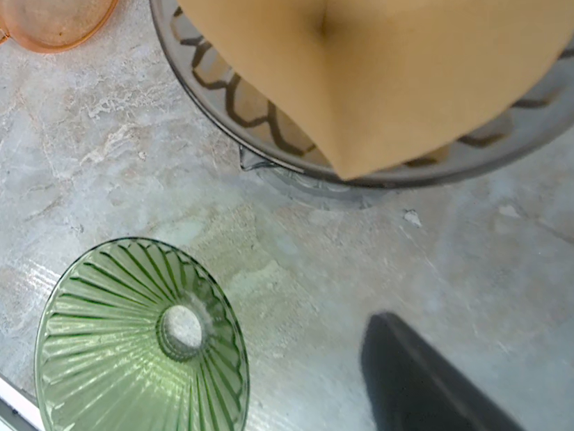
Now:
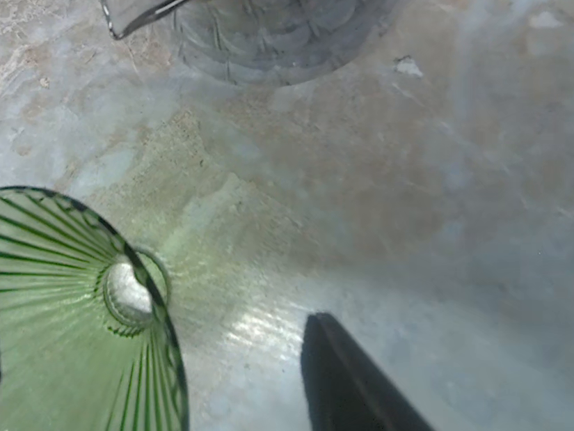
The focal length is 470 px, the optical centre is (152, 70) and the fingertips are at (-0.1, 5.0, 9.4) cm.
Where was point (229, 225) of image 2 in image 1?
[265, 297]
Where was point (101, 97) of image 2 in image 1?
[184, 178]
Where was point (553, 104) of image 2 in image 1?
[506, 270]
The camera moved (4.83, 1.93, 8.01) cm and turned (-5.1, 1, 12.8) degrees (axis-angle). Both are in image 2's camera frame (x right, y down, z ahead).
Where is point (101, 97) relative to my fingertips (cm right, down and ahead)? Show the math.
In image 1: (184, 178)
Lens distortion: small
Corrected for the turn = (184, 178) rotated by (5.1, -1, -12.8) degrees = (194, 126)
Parallax in x = 194 − 101 = 93 px
Pixels from centre = 194 − 152 = 42 px
Depth = (focal length × move right − pixels from centre × move ahead) ÷ parallax = (470 × 4.83 − 42 × 8.01) ÷ 93 = (2270.1 − 336.42) ÷ 93 = 1933.68 ÷ 93 = 20.8 cm
Right of the camera = (x − centre x) × depth ÷ focal length = (101 − 152) × 20.8 ÷ 470 = -2.3 cm
Down from the camera = (y − centre y) × depth ÷ focal length = (97 − 70) × 20.8 ÷ 470 = 1.2 cm
Offset = (right, down, depth) − fingertips = (-2.3, 1.2, 20.8) − (-0.1, 5.0, 9.4) = (-2.2, -3.8, 11.4) cm
Between the fingers? no
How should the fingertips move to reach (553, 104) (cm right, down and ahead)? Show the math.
In image 1: (506, 270)
Lens distortion: small
Corrected for the turn = (506, 270) rotated by (5.1, -1, -12.8) degrees = (514, 142)
Parallax in x = 514 − 553 = -39 px
Pixels from centre = 514 − 152 = 362 px
Depth = (focal length × move right − pixels from centre × move ahead) ÷ parallax = (470 × 4.83 − 362 × 8.01) ÷ (-39) = (2270.1 − 2899.62) ÷ (-39) = -629.52 ÷ (-39) = 16.1 cm
Right of the camera ≈ 13.9 cm
Down from the camera ≈ 1.1 cm
Offset = (right, down, depth) − fingertips = (13.9, 1.1, 16.1) − (-0.1, 5.0, 9.4) = (14.0, -3.9, 6.7) cm
Between the fingers? no
